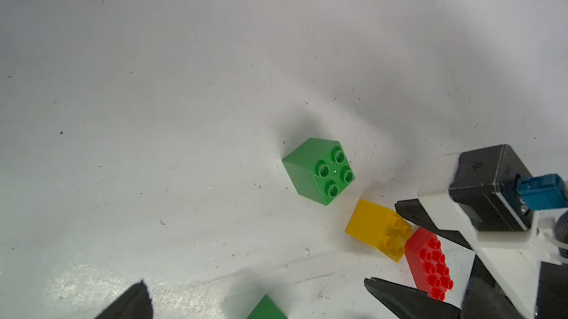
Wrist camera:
What is the lateral distance, with direction, from the gripper tips to the yellow cube, in millimetres?
Right: 69 millimetres
What's the z-distance of the yellow cube from the camera, in millimetres?
263 millimetres
